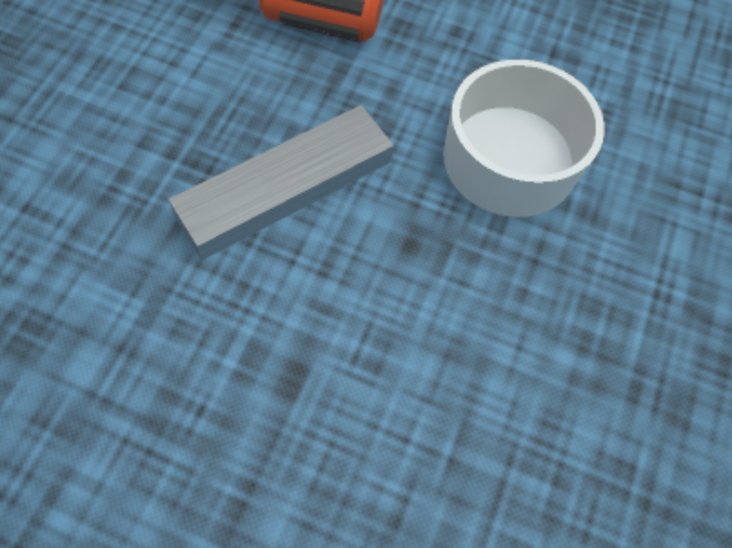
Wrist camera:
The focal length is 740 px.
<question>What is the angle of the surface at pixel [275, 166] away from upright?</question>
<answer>90°</answer>
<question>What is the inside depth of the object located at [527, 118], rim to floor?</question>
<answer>23 mm</answer>
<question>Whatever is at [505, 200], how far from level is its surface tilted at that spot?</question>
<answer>87°</answer>
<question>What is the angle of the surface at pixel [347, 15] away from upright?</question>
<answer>23°</answer>
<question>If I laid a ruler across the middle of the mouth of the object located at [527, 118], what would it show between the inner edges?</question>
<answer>48 mm</answer>
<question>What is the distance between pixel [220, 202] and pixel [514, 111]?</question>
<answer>121 mm</answer>
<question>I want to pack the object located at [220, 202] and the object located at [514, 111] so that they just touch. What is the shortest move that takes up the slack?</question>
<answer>20 mm</answer>
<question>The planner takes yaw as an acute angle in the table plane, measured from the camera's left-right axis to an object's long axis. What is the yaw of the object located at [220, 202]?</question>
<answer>33°</answer>
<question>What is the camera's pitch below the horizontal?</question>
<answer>64°</answer>
